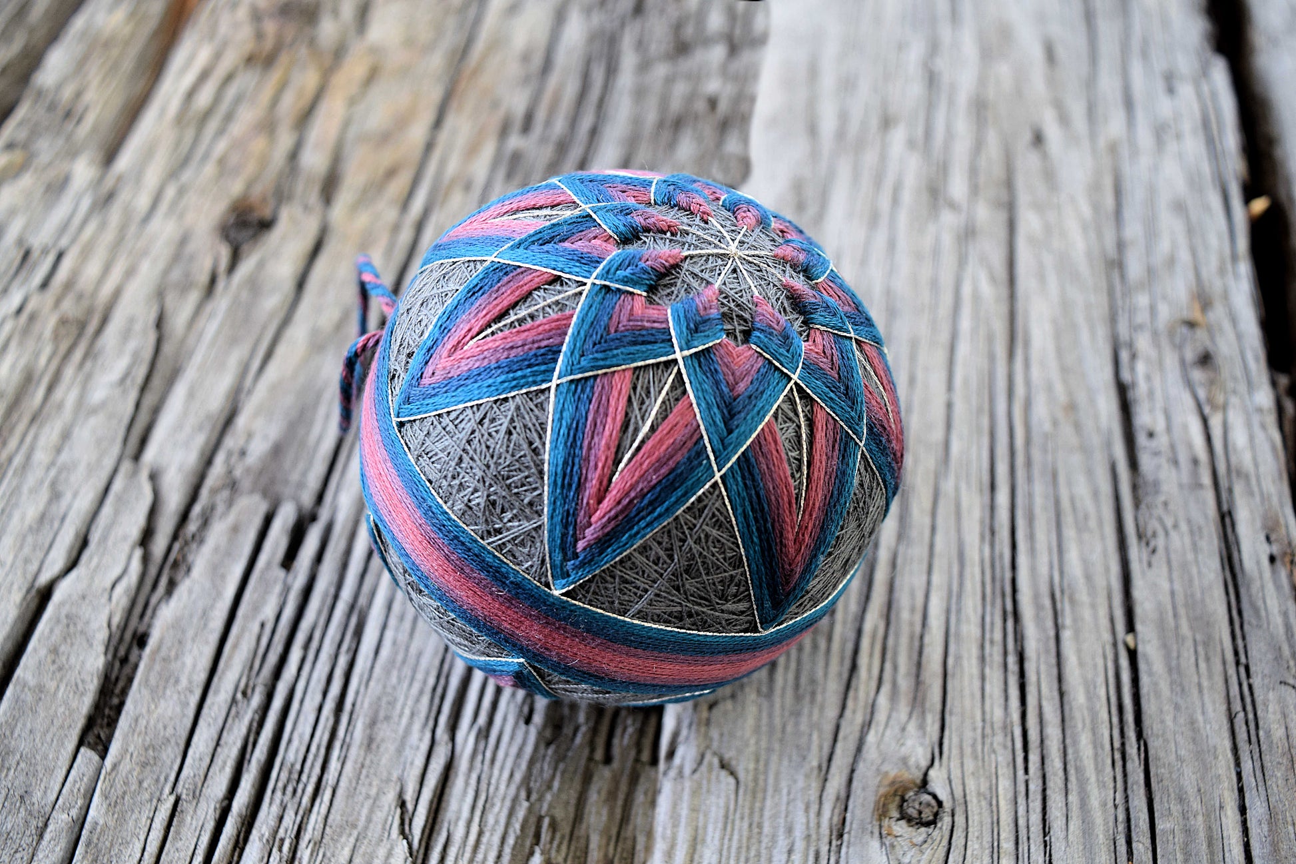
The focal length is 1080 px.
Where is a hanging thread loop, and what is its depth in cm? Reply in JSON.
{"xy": [364, 336], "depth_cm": 18.2}
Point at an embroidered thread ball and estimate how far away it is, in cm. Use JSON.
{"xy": [623, 436], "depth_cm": 14.5}
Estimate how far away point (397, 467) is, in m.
0.156
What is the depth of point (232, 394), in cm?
22.3
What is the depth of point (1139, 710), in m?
0.200
